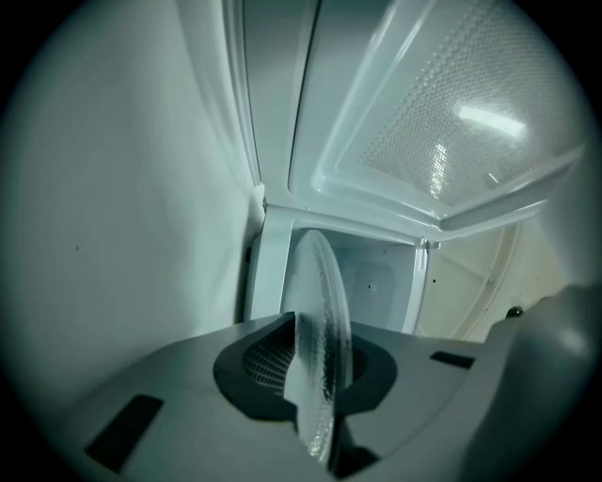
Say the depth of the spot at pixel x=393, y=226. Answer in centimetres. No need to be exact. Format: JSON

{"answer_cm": 13}

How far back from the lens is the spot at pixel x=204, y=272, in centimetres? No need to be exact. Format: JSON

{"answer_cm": 8}

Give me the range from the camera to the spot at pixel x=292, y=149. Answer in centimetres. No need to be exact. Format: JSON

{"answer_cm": 6}

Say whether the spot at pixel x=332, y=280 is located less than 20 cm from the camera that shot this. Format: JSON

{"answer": true}

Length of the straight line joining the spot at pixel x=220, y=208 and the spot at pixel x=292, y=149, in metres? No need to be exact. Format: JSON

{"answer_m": 0.06}

